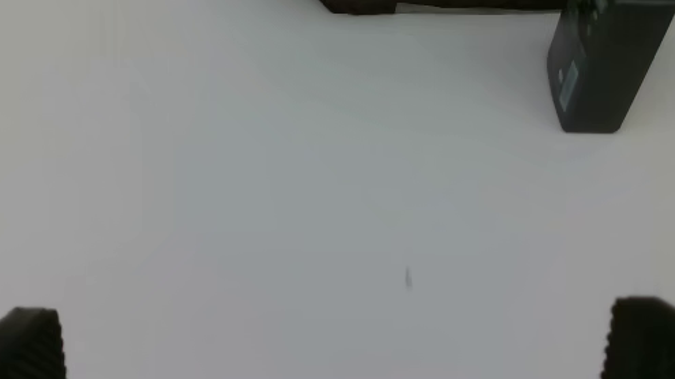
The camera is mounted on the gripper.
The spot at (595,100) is 0.030 metres above the table.
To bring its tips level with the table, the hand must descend 0.252 metres.
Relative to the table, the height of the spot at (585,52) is 0.059 metres.
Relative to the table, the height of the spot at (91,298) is 0.000 metres.
